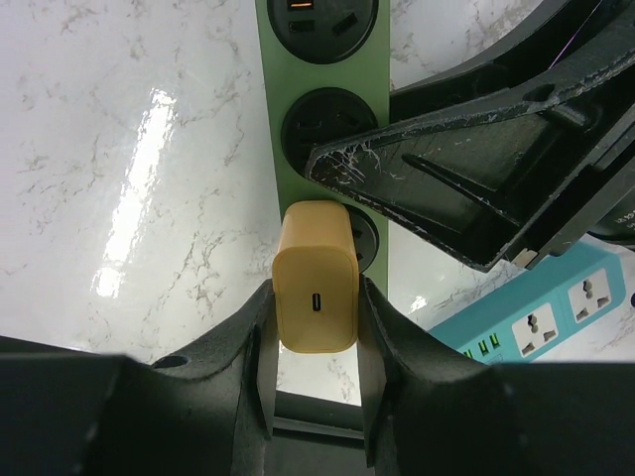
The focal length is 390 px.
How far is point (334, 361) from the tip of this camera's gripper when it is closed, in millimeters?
149

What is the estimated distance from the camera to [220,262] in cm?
24.0

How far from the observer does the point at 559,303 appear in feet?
0.912

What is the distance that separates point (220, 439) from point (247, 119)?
0.188m

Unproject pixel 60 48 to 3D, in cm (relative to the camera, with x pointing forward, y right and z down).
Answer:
(19.0, -13.0, -9.5)

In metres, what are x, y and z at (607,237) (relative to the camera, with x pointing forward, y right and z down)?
(0.165, 0.122, -0.001)

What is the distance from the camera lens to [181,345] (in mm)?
248

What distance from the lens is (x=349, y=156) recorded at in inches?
5.57

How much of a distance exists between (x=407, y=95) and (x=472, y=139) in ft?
0.148

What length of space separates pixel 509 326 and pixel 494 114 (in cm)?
19.4

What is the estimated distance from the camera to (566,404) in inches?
1.23

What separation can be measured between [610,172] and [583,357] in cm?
28.5

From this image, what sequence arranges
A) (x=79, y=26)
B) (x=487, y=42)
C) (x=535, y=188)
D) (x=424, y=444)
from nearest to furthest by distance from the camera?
1. (x=424, y=444)
2. (x=535, y=188)
3. (x=79, y=26)
4. (x=487, y=42)

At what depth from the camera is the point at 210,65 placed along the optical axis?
0.209 metres

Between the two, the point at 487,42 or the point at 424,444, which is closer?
the point at 424,444

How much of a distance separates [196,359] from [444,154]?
0.108 metres

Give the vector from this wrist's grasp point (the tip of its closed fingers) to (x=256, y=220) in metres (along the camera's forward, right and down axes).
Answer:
(0.089, -0.039, -0.030)

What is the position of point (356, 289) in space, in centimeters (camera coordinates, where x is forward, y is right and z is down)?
(12.8, 1.1, 1.6)

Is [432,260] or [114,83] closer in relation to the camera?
[114,83]

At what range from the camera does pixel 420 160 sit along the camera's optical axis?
0.462 ft

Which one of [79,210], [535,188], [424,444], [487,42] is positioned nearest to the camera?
[424,444]

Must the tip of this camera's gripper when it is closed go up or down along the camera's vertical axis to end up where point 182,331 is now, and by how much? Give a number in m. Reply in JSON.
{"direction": "down", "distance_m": 0.040}

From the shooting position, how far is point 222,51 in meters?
0.209

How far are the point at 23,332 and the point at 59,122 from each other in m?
0.123

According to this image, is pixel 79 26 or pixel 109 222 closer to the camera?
pixel 79 26

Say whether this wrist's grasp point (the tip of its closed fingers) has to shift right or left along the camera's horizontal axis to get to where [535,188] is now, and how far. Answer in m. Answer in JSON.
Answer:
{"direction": "right", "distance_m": 0.077}

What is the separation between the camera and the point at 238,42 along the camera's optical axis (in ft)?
0.687
